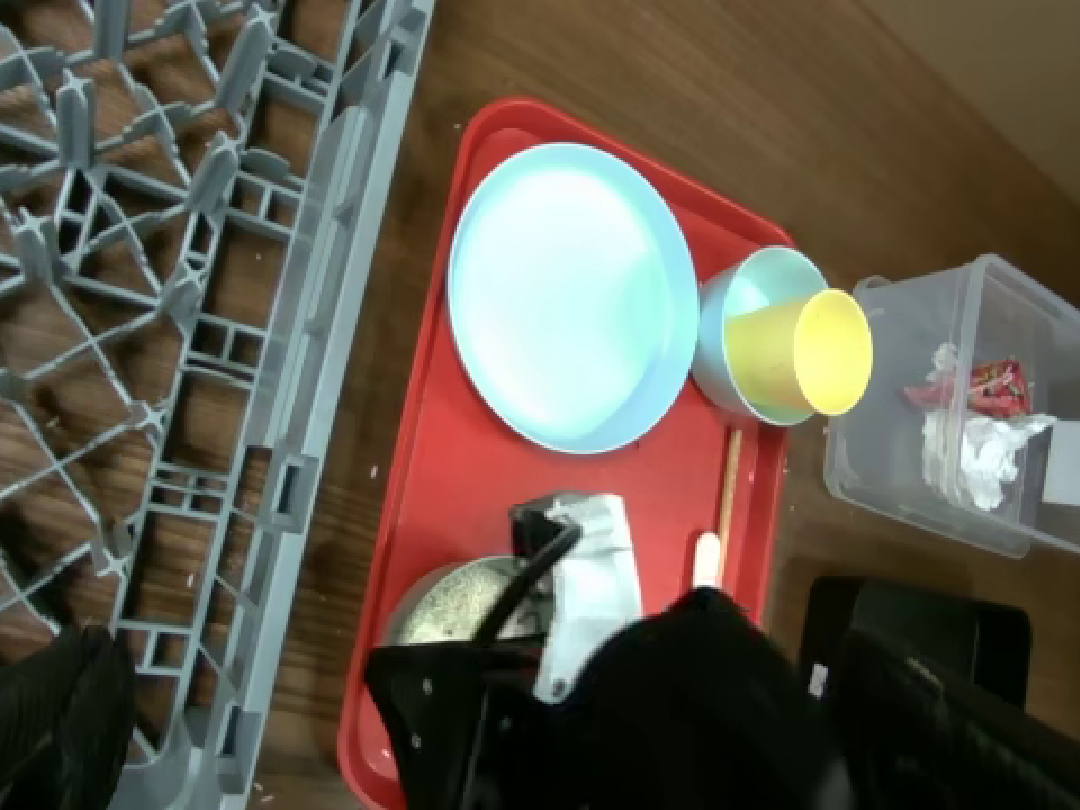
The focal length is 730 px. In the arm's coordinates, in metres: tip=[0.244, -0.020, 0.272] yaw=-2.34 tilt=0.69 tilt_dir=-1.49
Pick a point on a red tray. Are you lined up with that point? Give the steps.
Red tray: at (469, 469)
Where the gripper would land, going straight down: (197, 496)
Error right in the image ≈ 0.148 m
Error up in the image ≈ 0.010 m
Image right, in the arm's axes = (cos(yaw), sin(yaw)) = (cos(-2.34), sin(-2.34)) = (-0.696, -0.718)
Image up, in the arm's axes = (-sin(yaw), cos(yaw)) = (0.718, -0.696)
Move = error right × image right + error up × image up = 0.148 × (-0.696, -0.718) + 0.010 × (0.718, -0.696) = (-0.096, -0.113) m
Target = tip + move = (0.244, -0.020) + (-0.096, -0.113) = (0.148, -0.133) m
Length of the move = √((-0.096)² + (-0.113)²) = 0.148 m
Lined up (within 0.02 m)? 0.148 ≥ 0.02, so no
